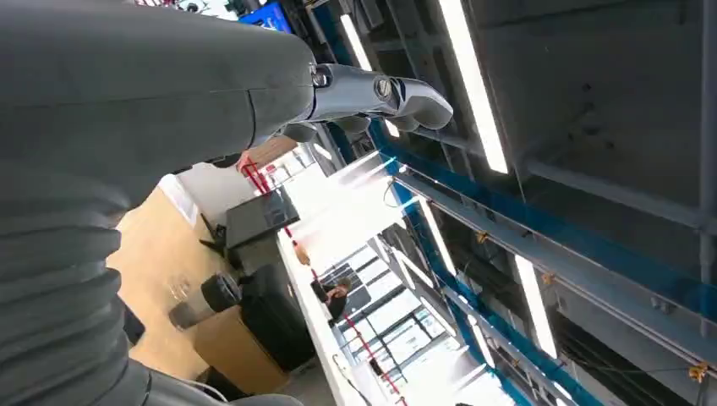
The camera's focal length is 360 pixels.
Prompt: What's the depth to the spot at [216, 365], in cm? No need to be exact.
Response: Approximately 80 centimeters.

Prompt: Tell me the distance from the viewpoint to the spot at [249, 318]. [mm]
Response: Approximately 837 millimeters.

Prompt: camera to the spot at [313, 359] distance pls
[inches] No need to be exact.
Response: It's about 37 inches away.

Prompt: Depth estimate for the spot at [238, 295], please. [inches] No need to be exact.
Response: Roughly 33 inches.

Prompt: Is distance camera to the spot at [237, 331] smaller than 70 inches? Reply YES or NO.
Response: YES

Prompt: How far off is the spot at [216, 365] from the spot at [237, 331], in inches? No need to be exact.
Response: Around 3 inches, point to point.

